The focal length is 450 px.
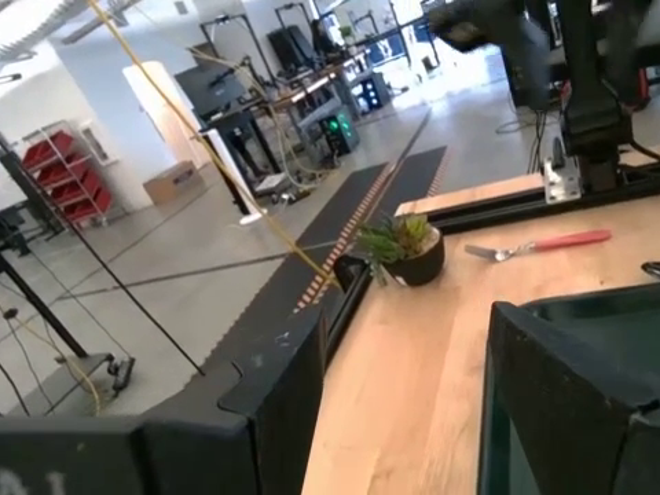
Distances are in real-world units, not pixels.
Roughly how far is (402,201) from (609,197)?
2.597m

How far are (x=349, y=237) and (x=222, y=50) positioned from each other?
338.4cm

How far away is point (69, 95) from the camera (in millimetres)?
5819

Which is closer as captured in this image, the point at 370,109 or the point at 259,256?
the point at 259,256

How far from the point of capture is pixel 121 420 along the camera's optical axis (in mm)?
37

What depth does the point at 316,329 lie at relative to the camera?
9.1cm

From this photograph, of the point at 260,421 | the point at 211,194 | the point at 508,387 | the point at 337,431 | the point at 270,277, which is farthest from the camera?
the point at 211,194

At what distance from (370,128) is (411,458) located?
210.92 inches

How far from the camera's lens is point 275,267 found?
317.9 centimetres

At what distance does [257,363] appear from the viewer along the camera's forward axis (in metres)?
0.074

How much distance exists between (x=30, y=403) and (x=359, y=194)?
2597mm

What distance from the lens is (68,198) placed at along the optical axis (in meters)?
6.011

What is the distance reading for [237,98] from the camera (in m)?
4.478

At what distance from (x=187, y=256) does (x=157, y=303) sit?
789 millimetres

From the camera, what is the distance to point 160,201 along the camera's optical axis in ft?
20.676

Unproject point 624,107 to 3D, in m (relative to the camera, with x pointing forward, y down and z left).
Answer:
(0.581, -0.193, -0.408)

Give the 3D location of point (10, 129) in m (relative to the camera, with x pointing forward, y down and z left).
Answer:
(5.825, -1.455, 3.946)

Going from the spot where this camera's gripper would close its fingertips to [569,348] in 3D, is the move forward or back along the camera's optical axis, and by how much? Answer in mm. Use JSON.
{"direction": "back", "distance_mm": 33}

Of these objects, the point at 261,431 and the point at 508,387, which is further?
the point at 508,387

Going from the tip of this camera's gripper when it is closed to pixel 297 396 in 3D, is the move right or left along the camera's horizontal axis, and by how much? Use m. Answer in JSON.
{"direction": "left", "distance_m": 0.025}

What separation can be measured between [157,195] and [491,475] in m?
6.350

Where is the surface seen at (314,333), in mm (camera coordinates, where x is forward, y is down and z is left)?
(90, 17, 3)

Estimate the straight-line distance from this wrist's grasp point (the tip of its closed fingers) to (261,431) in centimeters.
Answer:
5.3

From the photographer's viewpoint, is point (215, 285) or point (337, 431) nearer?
point (337, 431)

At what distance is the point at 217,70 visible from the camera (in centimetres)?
439.7

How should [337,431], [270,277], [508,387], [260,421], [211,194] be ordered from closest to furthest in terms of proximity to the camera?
[260,421] → [508,387] → [337,431] → [270,277] → [211,194]

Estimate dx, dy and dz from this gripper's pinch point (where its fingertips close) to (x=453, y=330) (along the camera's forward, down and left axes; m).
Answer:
(0.437, 0.084, -0.135)
